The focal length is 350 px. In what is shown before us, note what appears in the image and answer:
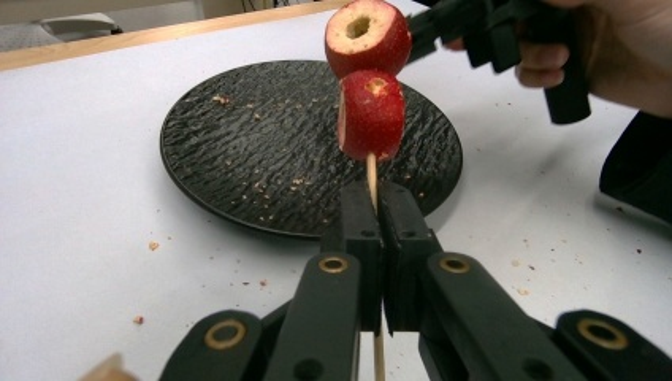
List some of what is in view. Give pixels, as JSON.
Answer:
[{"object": "thin wooden skewer", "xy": [370, 170]}]

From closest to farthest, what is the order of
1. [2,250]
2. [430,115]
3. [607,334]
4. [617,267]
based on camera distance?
[607,334]
[2,250]
[617,267]
[430,115]

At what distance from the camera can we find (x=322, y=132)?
0.264 m

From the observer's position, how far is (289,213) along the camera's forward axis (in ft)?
0.626

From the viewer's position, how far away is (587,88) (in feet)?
0.763

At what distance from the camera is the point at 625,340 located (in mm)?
53

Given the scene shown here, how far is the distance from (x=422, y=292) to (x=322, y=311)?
2.5 centimetres

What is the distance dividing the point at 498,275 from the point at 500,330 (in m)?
0.162

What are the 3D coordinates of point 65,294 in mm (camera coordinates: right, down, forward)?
(-129, 49, 163)

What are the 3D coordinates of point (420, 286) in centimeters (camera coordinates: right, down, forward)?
(1.8, 2.0, 7.2)

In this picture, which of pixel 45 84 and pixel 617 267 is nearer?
pixel 617 267

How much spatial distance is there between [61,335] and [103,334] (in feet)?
0.056

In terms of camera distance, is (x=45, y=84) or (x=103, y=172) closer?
(x=103, y=172)

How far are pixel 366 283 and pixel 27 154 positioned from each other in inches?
10.38

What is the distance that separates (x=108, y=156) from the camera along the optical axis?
233 mm

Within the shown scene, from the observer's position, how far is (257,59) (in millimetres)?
362

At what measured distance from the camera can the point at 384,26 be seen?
0.097 metres

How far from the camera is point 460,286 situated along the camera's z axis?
62 mm
